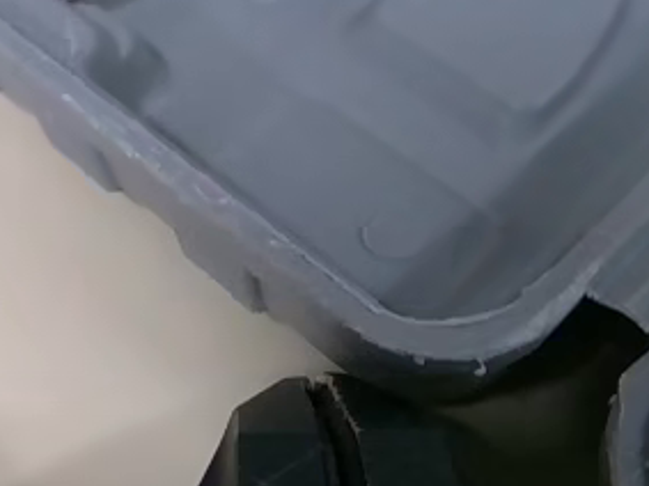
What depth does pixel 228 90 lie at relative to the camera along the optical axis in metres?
0.117

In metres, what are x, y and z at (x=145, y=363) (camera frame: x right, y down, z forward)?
(-0.020, 0.013, 0.098)

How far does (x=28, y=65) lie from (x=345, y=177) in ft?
0.129

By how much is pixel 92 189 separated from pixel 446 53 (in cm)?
4.8

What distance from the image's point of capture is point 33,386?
9.7cm

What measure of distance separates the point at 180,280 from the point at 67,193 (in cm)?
1.9

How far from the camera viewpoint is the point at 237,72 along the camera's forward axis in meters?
0.119

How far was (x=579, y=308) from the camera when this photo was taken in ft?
0.299

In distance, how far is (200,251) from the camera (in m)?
0.099

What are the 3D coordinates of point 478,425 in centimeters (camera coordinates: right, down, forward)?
(1.6, 1.9, 9.2)

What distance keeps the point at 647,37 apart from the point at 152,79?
0.205ft

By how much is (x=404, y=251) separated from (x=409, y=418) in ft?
0.090

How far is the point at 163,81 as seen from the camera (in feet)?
0.384

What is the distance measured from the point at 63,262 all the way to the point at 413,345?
4.6 cm

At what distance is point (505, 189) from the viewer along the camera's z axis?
10.7 centimetres

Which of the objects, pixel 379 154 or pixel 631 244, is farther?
pixel 379 154

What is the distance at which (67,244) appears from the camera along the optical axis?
0.346ft

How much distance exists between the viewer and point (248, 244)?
0.297ft

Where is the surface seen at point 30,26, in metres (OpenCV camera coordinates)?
(-0.038, -0.028, 0.115)
